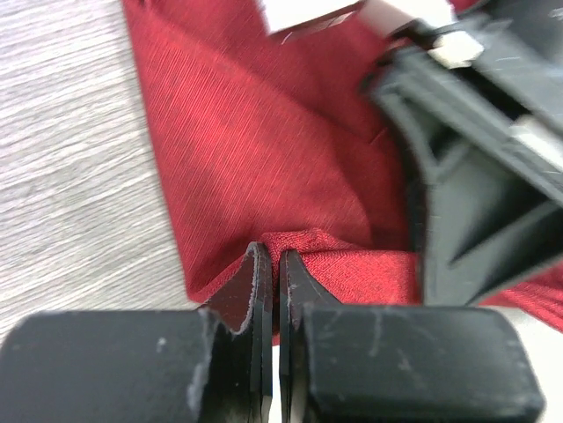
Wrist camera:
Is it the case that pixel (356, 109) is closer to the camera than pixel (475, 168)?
nope

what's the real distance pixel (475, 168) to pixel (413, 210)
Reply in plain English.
It comes to 4.4 centimetres.

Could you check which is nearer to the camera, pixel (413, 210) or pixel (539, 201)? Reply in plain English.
Pretty sure it's pixel (539, 201).

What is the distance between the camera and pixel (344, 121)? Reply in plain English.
The depth is 17.5 centimetres.

